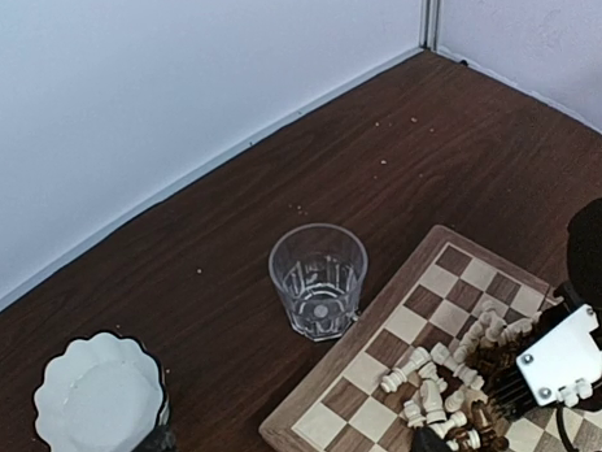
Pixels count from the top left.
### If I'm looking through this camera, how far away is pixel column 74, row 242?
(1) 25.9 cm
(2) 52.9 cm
(2) 52.9 cm

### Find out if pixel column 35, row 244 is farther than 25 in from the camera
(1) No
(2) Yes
(1) No

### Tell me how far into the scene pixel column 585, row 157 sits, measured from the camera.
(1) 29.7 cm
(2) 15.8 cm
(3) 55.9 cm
(3) 55.9 cm

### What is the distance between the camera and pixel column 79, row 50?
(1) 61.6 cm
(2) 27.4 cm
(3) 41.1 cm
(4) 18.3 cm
(3) 41.1 cm

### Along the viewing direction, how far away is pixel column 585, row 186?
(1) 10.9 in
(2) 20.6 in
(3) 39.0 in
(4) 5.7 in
(2) 20.6 in

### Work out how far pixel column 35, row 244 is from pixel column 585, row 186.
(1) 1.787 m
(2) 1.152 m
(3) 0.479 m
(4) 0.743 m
(4) 0.743 m

